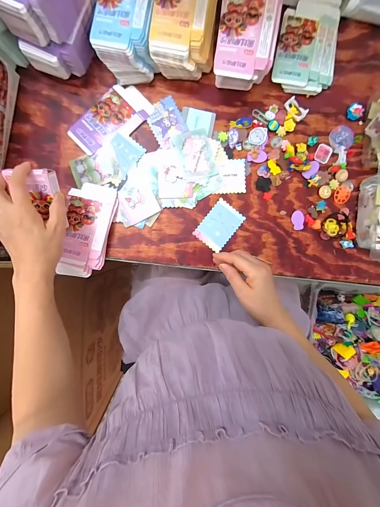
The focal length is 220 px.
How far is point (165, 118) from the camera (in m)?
0.40
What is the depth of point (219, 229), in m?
0.41
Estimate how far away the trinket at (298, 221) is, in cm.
41.4
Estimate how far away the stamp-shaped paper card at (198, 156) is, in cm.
40.3
